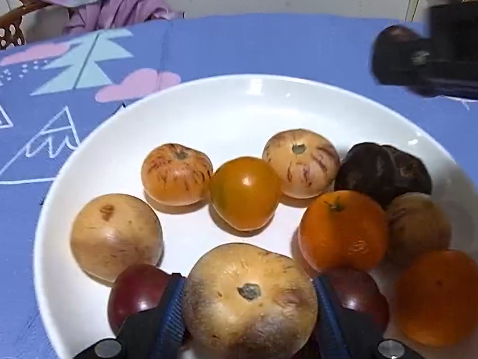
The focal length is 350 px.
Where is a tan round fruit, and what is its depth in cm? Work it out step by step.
Location: (250, 303)
Edge pixels: (185, 285), (313, 329)
Size in the image = sqrt((313 - 185)**2 + (329 - 285)**2) = 135 px
Physical size ~ 4.2 cm
Distance from the camera = focal length * physical size / size in the image = 350 * 4.2 / 135 = 10.9 cm
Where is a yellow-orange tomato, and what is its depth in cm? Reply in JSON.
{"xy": [245, 192], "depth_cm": 17.5}
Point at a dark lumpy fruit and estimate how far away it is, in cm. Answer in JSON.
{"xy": [381, 172], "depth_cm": 18.2}
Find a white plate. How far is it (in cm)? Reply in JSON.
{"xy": [196, 118], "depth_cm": 23.9}
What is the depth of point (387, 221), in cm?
17.4
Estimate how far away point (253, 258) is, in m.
0.111
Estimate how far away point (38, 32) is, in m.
0.958
